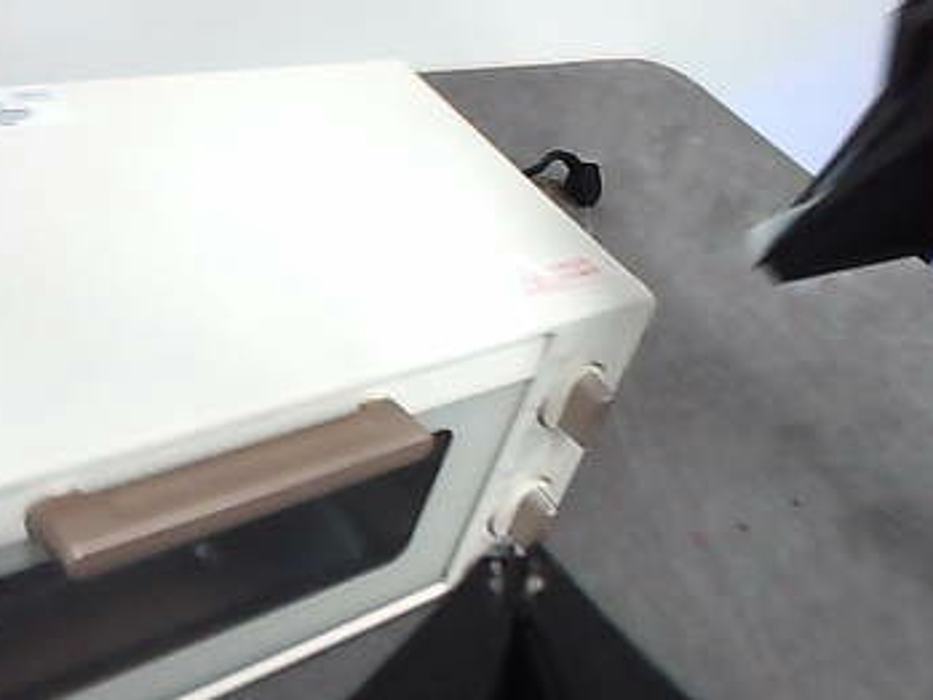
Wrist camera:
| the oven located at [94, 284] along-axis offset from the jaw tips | 0.287 meters |
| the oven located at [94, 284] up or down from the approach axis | Down |
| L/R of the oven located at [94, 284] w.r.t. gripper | Left |
